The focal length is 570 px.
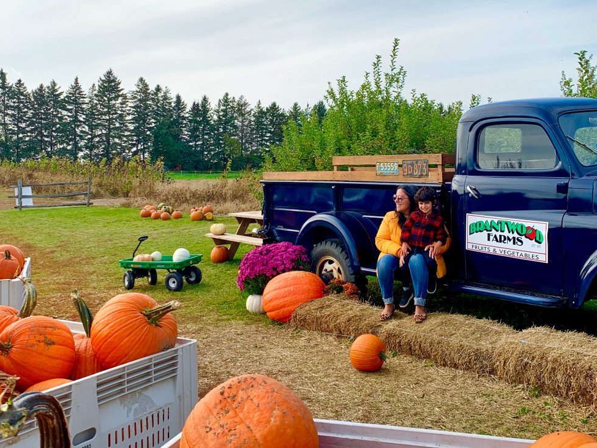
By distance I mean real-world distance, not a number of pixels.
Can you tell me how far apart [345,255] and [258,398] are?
4260mm

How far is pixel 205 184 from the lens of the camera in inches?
845

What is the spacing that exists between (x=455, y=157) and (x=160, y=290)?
4488 mm

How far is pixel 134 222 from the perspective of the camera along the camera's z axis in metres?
16.9

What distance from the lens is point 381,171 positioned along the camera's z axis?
604 cm

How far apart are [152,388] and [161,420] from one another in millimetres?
177

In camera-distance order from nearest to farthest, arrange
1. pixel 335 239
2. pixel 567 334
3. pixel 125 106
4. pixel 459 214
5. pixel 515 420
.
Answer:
1. pixel 515 420
2. pixel 567 334
3. pixel 459 214
4. pixel 335 239
5. pixel 125 106

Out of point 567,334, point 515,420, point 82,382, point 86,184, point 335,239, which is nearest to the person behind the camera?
point 82,382

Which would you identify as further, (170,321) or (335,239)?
(335,239)

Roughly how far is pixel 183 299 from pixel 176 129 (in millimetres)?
65878

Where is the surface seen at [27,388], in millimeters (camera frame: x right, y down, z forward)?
(-1300, 789, 2744)

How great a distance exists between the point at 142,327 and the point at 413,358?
8.89 feet

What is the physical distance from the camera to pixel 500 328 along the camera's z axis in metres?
4.81

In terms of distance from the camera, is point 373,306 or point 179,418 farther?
point 373,306

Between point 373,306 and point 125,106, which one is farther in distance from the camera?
point 125,106

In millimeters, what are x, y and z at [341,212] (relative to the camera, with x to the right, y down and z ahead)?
(485, -123, 6395)

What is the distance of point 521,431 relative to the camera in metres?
3.58

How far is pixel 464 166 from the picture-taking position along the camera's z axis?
214 inches

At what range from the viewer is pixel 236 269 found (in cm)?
939

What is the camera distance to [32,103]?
69.3 m

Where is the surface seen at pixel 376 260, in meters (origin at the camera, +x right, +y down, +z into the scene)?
(0.84, 0.39, 6.16)

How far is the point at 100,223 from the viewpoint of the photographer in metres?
16.8

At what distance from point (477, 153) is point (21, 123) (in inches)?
2928
